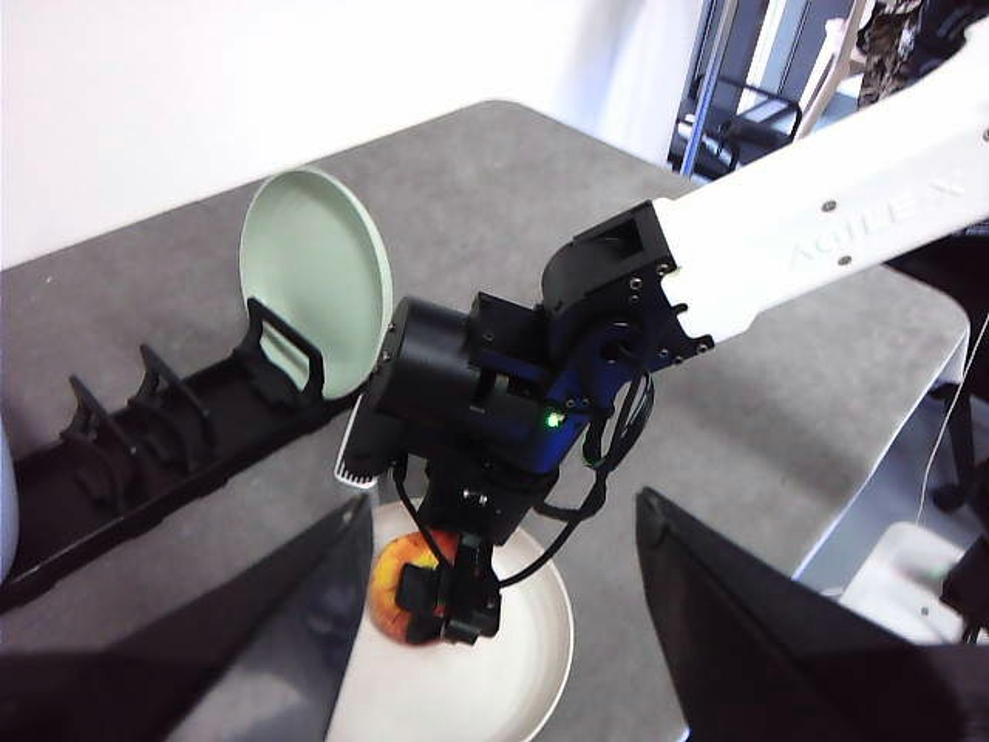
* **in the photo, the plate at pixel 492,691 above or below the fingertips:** Below
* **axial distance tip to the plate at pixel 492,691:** 24.9 cm
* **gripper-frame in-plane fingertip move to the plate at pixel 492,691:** Left: 0.9 cm, then down: 29.1 cm
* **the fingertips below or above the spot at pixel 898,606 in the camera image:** Above
